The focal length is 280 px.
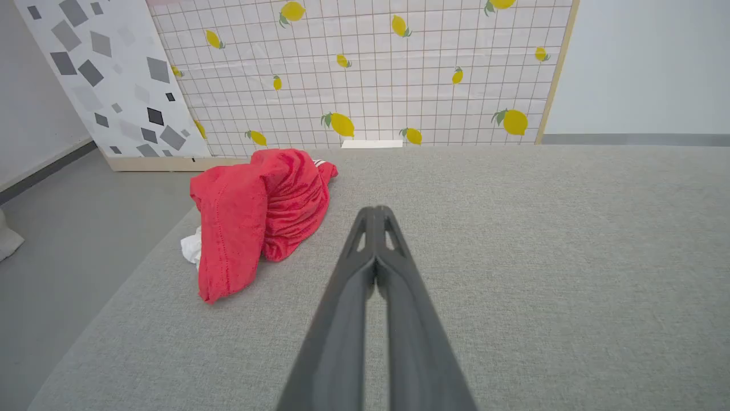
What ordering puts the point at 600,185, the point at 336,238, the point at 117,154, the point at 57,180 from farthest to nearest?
the point at 57,180, the point at 117,154, the point at 600,185, the point at 336,238

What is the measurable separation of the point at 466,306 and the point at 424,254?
0.207 feet

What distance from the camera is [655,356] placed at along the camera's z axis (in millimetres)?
190

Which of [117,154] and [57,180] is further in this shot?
[57,180]

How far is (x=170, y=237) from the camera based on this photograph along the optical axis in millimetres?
371

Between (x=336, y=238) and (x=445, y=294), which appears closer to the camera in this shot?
(x=445, y=294)

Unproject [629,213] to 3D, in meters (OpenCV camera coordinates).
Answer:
(0.298, 0.023, 0.301)

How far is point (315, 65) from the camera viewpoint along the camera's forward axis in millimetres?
886

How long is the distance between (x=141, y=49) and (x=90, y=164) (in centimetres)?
93.2

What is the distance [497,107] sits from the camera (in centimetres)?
89.8

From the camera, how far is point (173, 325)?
251mm

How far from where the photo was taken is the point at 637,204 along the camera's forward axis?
31.2 centimetres

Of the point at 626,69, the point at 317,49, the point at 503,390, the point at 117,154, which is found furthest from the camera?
the point at 117,154

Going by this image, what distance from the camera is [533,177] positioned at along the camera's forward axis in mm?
374

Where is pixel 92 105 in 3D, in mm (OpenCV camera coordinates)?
(-1090, -351, 1061)

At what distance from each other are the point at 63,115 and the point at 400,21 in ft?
5.77

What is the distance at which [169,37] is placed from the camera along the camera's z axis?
87.7 centimetres

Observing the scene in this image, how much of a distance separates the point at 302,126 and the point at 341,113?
0.16 meters

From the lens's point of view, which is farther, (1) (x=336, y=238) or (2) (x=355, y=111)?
(2) (x=355, y=111)

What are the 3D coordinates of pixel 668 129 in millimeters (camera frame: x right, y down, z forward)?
(1205, -255, 1041)

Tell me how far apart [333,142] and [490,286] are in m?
0.88

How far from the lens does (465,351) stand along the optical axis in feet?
0.68

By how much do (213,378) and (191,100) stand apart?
1064 millimetres
